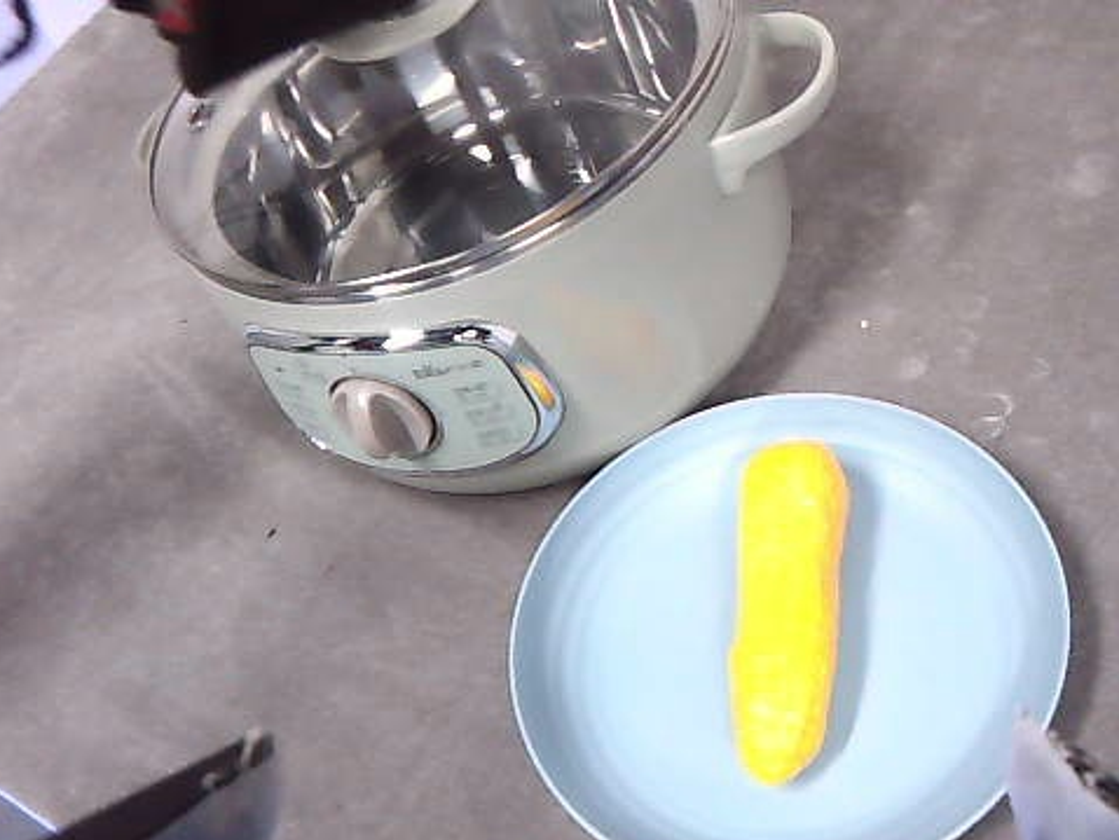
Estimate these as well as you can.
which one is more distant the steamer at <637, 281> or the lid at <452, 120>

lid

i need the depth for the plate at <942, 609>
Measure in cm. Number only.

38.6

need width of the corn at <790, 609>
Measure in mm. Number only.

36

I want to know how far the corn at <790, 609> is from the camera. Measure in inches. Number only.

14.4

